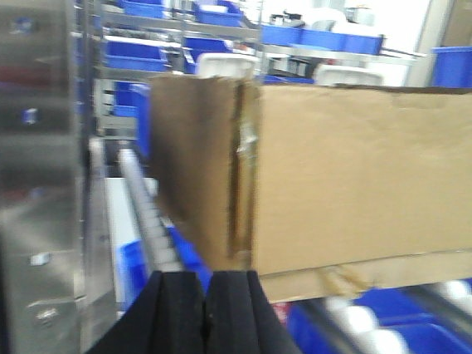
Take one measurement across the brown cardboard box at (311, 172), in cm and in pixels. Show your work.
Real span ≈ 18.6 cm
Endpoints: (311, 86), (311, 297)
Span in pixels = 297 − 86 = 211 px
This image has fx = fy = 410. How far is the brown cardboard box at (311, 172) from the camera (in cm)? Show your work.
Distance from the camera = focal length × real span / span in pixels = 410 × 18.6 / 211 = 36.1 cm
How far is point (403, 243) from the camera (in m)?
0.39
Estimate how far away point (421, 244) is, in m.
0.40
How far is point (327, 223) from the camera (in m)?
0.35
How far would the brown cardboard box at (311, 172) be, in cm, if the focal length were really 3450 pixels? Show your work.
Distance from the camera = focal length × real span / span in pixels = 3450 × 18.6 / 211 = 304.1 cm
